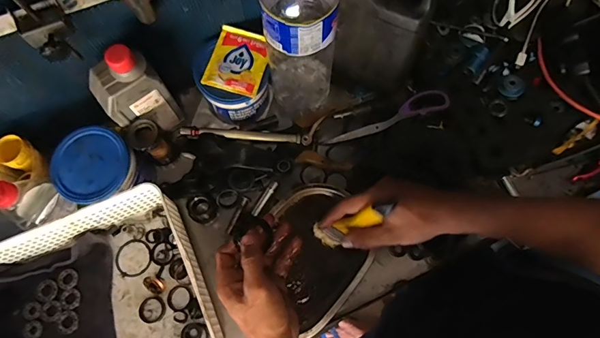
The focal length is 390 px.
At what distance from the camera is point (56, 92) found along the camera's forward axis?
1.693 feet

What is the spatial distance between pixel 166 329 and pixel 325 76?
43.7cm

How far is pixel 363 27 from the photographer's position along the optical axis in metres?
0.536

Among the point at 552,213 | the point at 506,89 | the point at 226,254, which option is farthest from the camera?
the point at 506,89

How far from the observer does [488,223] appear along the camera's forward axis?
41.3cm

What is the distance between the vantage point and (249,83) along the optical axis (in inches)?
20.96

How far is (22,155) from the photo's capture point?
20.02 inches

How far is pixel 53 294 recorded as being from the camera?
0.539 meters

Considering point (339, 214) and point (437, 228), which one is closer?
point (437, 228)

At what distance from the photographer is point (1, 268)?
0.521 meters

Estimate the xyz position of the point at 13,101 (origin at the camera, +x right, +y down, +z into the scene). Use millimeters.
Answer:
(-370, -88, 499)

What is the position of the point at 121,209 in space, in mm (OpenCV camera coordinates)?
(-245, 56, 531)

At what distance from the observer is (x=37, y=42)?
0.389m

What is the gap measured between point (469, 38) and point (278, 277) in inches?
17.91

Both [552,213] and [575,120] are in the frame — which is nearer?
[552,213]

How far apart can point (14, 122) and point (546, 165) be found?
2.410 feet

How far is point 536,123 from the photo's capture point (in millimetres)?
541

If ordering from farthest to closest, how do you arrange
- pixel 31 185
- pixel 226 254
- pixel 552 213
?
pixel 31 185
pixel 226 254
pixel 552 213

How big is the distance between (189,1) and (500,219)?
1.472 feet

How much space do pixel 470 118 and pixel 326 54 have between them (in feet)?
0.763

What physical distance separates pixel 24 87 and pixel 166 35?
0.187 m

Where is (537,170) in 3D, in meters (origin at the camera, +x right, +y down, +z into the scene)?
(0.331, 0.001, 0.537)
